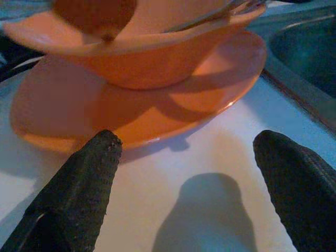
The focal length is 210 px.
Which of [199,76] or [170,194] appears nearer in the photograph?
[170,194]

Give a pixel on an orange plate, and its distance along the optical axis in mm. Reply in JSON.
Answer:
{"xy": [157, 113], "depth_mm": 149}

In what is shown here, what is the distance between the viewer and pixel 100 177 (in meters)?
0.08

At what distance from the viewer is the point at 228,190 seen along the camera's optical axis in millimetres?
114

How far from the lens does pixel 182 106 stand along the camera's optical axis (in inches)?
5.98

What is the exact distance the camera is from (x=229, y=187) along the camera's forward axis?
0.378 ft

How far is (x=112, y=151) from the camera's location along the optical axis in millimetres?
90

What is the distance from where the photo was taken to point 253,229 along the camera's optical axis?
0.10m

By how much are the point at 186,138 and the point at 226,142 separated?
2.6cm

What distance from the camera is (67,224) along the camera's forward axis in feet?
0.19

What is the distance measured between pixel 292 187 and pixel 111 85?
149 millimetres

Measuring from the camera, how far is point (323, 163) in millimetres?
70

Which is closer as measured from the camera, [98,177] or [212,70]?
[98,177]

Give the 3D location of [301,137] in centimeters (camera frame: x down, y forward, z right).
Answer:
(0.6, 13.7, 8.5)

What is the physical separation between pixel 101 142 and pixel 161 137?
49 mm

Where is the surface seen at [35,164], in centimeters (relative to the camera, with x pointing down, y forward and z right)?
(2.3, 13.4, -8.5)

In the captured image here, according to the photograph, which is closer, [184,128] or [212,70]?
[184,128]

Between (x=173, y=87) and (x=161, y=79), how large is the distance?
2.1cm
